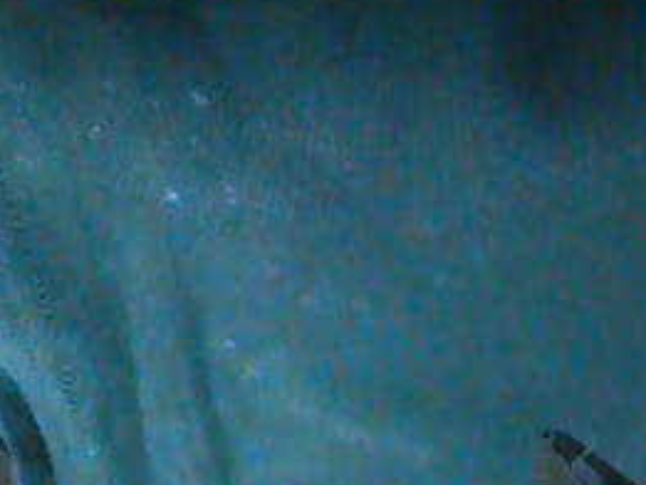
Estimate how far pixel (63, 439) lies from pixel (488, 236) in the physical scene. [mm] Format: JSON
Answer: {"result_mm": 91}
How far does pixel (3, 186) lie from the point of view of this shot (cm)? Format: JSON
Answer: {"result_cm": 13.2}
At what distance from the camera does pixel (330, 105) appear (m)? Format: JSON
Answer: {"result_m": 0.136}
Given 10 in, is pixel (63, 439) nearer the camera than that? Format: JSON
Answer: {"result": true}
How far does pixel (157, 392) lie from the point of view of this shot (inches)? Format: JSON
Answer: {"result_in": 6.3}
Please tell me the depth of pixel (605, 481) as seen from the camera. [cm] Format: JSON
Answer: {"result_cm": 8.3}
